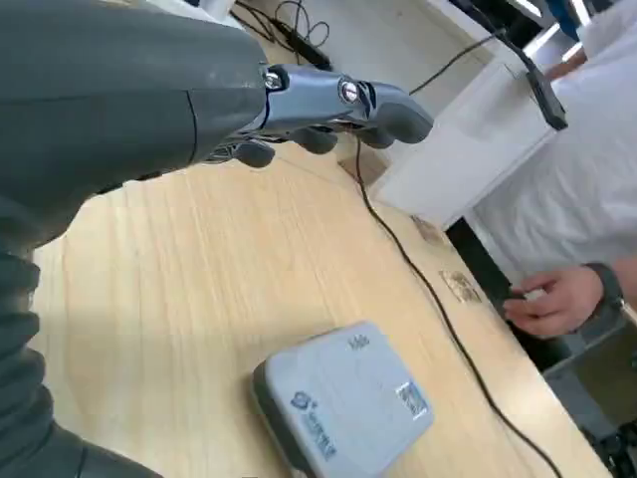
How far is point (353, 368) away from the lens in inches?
11.30

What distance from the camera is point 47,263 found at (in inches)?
9.04

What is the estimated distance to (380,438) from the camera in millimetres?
261

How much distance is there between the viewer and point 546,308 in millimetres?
580

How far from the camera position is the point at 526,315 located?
0.603 m

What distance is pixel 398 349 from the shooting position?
0.391 m

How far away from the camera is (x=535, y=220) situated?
31.65 inches
